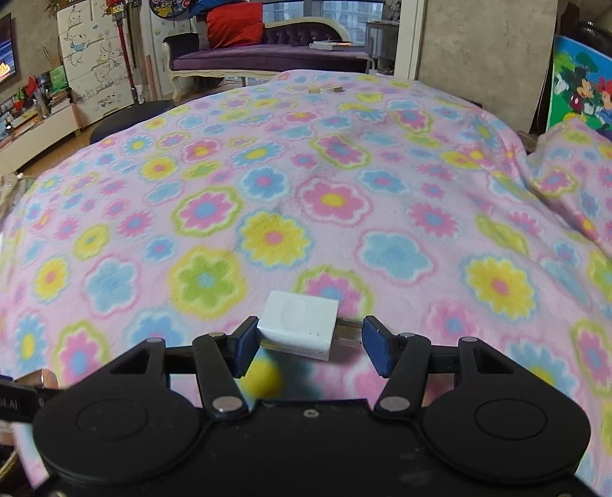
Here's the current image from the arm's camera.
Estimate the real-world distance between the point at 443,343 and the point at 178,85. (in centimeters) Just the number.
241.8
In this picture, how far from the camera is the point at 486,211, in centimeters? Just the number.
24.6
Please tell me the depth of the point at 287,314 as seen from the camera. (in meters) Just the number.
0.128
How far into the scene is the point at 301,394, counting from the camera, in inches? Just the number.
5.8
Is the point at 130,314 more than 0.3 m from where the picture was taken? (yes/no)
No.
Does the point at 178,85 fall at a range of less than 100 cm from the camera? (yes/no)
No.
